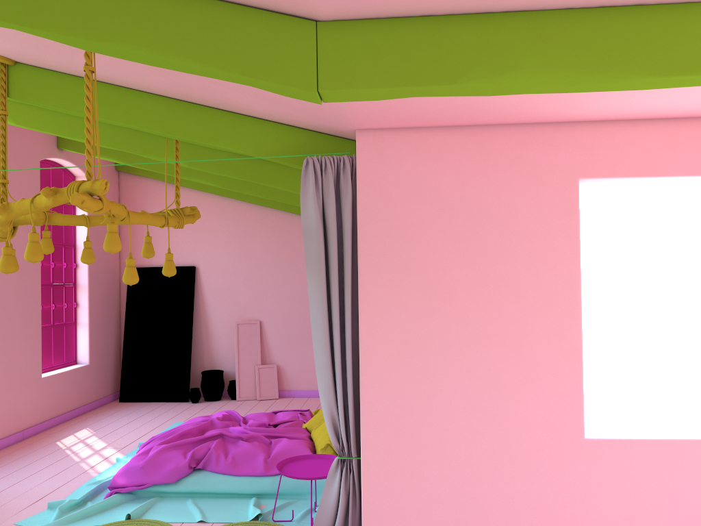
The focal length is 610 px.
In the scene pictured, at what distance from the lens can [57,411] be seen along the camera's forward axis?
27.6ft

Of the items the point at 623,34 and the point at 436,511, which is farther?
the point at 436,511

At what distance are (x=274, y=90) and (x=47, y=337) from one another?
7534mm

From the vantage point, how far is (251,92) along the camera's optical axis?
3.66 m

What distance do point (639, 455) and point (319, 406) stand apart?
604 cm

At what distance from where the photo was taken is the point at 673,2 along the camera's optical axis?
2177 mm

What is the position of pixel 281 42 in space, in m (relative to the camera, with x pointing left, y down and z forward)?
(0.26, -0.86, 2.30)

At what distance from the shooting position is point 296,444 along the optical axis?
226 inches

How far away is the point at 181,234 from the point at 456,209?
7269 millimetres

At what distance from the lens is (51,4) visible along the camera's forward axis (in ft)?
7.79

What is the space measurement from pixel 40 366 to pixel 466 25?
766 cm

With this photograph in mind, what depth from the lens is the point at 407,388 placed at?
3.92 meters

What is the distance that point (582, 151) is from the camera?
12.6 feet

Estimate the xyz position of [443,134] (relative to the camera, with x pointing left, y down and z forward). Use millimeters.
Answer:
(-600, -875, 3925)

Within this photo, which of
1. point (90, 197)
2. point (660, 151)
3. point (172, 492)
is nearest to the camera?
point (90, 197)

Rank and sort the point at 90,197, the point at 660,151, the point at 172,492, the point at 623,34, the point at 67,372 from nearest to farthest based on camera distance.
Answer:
the point at 623,34 < the point at 90,197 < the point at 660,151 < the point at 172,492 < the point at 67,372

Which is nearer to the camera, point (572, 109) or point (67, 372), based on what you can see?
point (572, 109)

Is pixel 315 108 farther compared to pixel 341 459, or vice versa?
pixel 341 459

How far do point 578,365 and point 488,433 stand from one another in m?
0.72

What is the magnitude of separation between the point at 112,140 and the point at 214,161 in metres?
1.15

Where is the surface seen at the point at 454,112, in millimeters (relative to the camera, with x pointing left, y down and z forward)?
(-614, -932, 3597)

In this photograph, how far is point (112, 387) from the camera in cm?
1001

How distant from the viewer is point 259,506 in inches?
206
